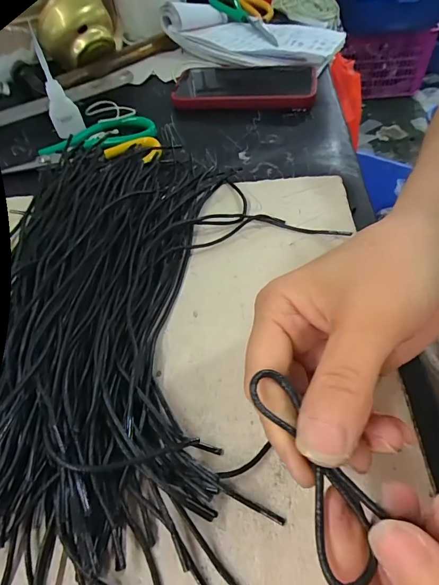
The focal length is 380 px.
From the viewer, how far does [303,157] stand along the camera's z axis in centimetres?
37.0

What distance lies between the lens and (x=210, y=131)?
430 millimetres

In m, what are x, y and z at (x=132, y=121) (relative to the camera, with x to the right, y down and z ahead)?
(-0.097, -0.191, 0.425)

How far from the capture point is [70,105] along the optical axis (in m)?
0.414

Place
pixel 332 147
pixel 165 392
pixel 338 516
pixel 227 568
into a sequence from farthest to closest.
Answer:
pixel 332 147, pixel 165 392, pixel 227 568, pixel 338 516

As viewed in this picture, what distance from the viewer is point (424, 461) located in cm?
18.4

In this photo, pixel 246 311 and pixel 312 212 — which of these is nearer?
pixel 246 311

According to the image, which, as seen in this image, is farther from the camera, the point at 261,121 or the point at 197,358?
the point at 261,121

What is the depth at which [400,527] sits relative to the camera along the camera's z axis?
0.380ft

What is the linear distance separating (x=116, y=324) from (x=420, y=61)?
2.368 meters

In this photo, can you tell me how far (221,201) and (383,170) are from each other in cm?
112.6

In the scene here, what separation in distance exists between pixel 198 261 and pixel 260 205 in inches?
2.95

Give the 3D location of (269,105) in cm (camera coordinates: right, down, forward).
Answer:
(5.6, -21.1, 42.8)

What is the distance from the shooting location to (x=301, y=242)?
276 millimetres

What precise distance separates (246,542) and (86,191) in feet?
0.838

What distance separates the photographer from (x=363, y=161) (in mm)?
1305

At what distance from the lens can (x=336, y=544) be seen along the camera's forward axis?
12.1cm

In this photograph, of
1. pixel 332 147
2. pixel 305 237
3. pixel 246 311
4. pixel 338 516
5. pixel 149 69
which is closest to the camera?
pixel 338 516

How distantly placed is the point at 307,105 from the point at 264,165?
12.0 cm

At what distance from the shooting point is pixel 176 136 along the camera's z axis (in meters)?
0.420

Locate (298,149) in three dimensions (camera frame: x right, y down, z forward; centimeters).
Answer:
(7.9, -14.3, 38.0)

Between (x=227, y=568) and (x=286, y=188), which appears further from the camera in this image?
(x=286, y=188)

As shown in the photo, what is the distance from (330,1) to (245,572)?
765 mm
